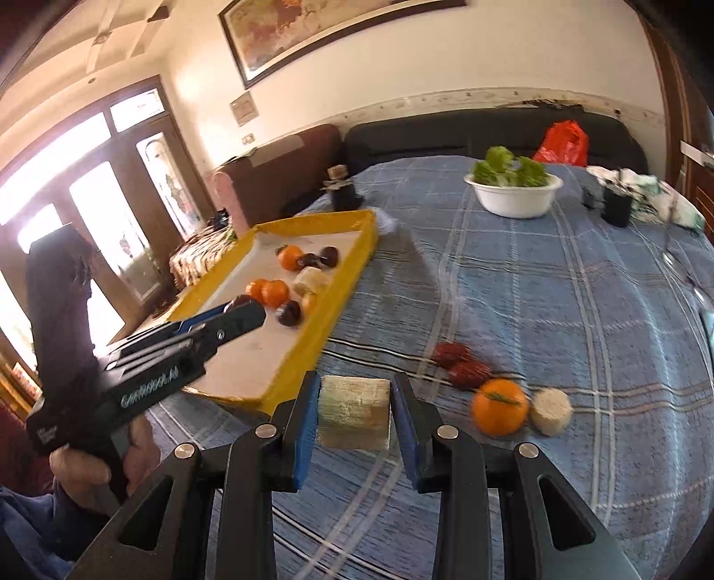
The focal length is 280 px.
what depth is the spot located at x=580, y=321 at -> It's 186 mm away.
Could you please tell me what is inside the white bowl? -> Green leaves
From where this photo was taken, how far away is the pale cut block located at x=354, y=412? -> The camera is 109 mm from the pale cut block located at x=354, y=412.
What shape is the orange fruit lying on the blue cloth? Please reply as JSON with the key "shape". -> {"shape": "round"}
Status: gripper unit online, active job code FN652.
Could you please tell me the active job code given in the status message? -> The active job code is FN652.
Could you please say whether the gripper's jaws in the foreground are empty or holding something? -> The jaws are holding something.
